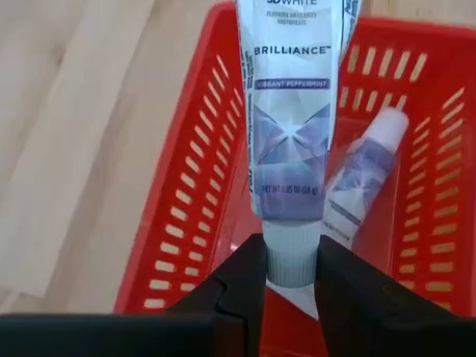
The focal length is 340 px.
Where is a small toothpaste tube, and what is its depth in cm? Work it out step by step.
Position in the image: (357, 182)
Edges: (343, 163), (382, 184)
Apparent size = √((382 − 343)² + (184 − 163)²) = 44 px
Physical size ≈ 2.0 cm
Distance from the camera = focal length × physical size ÷ apparent size = 340 × 2.0 ÷ 44 = 15.5 cm
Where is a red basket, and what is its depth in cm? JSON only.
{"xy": [417, 66], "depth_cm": 14.4}
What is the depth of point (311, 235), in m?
0.093
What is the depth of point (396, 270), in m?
0.154
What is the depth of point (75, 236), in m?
0.177
